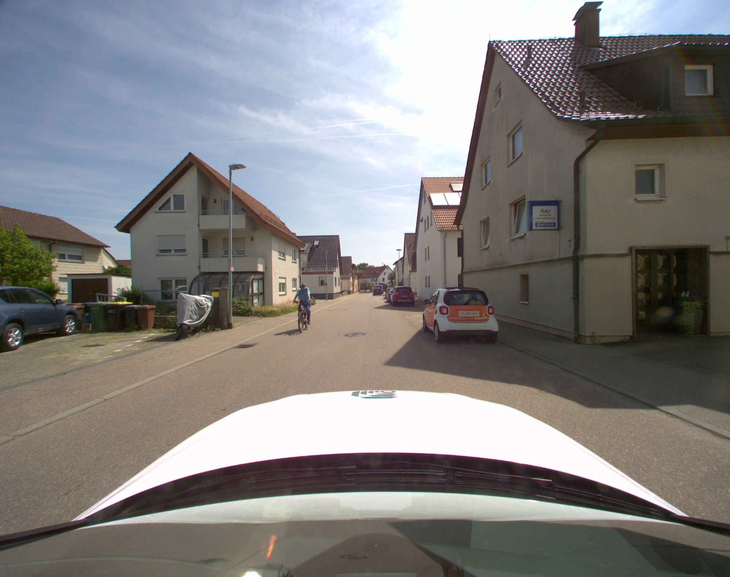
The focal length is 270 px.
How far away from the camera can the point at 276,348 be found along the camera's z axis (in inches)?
285

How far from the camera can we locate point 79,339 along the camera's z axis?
8.60 meters

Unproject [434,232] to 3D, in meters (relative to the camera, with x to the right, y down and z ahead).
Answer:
(5.43, -4.54, 22.89)

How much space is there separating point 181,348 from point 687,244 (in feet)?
42.2

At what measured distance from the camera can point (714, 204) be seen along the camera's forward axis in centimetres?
649

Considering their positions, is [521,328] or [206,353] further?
[521,328]

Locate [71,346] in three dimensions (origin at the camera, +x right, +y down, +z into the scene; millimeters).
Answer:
(-8221, 1612, 7533)

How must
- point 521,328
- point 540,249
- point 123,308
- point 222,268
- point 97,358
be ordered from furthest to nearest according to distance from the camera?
1. point 222,268
2. point 123,308
3. point 521,328
4. point 540,249
5. point 97,358

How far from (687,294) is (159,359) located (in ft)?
41.3

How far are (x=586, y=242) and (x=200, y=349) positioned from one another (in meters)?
10.0

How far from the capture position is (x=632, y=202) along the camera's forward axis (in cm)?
655

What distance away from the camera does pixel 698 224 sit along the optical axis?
655 centimetres

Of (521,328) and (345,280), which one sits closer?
(521,328)

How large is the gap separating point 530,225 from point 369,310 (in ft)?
41.3

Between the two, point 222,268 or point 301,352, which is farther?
point 222,268

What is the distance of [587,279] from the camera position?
6.56 meters

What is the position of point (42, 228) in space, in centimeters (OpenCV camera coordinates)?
(-2732, -484, 2281)

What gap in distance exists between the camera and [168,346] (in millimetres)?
7331

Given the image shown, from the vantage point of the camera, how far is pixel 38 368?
17.9 feet

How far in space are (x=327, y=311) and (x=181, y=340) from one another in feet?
36.9

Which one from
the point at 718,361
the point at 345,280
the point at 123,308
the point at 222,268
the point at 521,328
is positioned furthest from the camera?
the point at 345,280

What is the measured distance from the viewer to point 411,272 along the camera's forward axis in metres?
37.3

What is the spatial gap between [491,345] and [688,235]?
5240 millimetres
